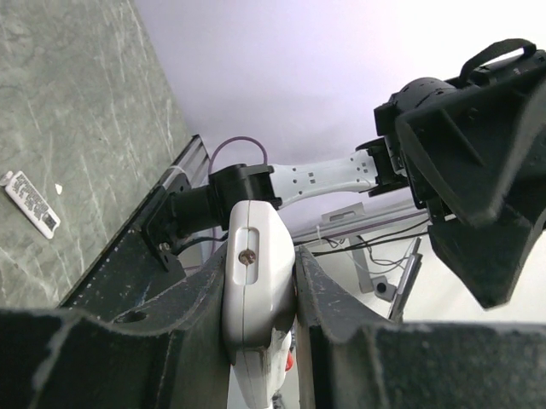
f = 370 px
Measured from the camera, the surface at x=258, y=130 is 77 cm away.
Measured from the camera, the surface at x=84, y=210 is 36 cm away.
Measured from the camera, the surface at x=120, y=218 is 42 cm away.
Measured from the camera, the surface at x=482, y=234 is 21 cm away.
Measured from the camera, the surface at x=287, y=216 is 87 cm away.
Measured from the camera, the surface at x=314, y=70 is 72 cm away.
